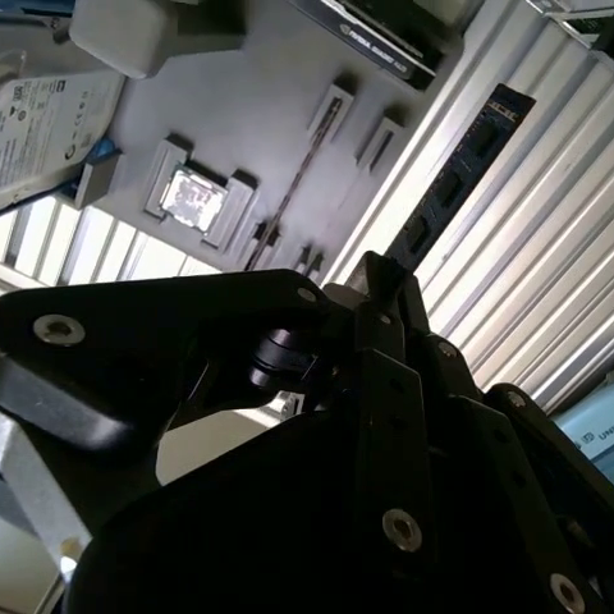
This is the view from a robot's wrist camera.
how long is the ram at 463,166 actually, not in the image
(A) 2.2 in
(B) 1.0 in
(A) 2.2 in
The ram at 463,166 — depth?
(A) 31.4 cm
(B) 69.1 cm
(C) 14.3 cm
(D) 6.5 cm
(C) 14.3 cm
